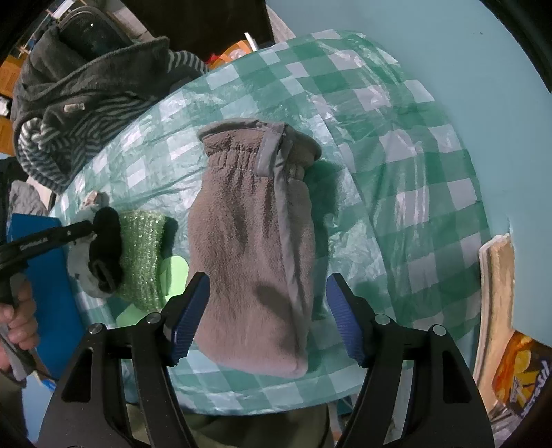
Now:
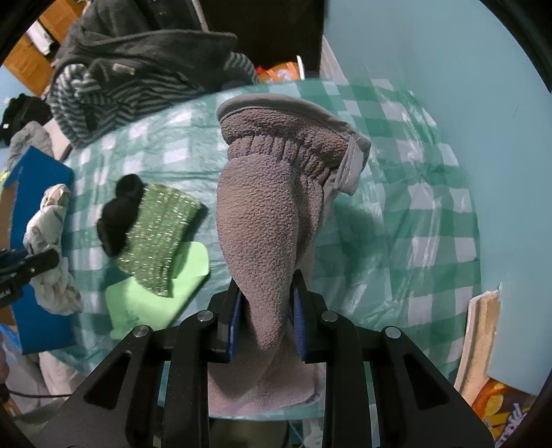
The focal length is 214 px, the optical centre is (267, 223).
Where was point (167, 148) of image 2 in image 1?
[128, 172]
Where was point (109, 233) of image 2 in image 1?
[99, 271]
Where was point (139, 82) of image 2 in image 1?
[94, 113]
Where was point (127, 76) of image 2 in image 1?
[80, 112]
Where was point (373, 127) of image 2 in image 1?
[324, 84]
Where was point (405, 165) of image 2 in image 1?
[370, 115]
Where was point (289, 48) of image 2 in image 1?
[237, 27]
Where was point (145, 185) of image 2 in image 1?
[119, 214]
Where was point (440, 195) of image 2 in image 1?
[419, 138]
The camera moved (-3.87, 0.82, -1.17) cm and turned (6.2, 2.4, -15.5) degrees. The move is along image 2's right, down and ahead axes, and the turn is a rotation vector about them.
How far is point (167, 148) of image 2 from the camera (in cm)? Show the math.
In image 1: (128, 172)
Lens distortion: too large to triangulate
Estimated depth ≈ 23.3 cm
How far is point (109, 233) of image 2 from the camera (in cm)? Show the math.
In image 1: (99, 271)
Lens distortion: too large to triangulate
Estimated depth ≈ 17.5 cm
